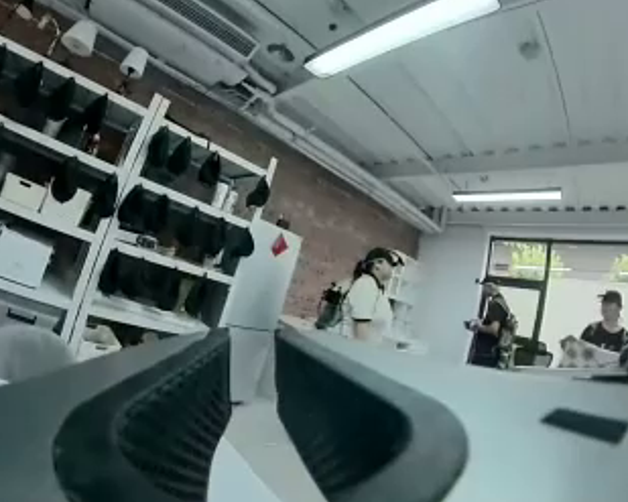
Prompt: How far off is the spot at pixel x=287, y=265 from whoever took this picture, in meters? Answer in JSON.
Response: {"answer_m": 2.883}

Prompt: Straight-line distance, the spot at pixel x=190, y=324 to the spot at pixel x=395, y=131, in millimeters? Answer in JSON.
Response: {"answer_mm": 3000}

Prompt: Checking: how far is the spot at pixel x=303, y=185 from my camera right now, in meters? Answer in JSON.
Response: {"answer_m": 3.853}

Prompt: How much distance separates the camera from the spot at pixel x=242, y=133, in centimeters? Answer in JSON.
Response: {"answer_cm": 313.9}

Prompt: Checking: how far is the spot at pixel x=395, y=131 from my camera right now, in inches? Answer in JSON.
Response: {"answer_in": 136.7}

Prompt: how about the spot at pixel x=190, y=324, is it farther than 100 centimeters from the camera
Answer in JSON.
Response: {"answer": true}

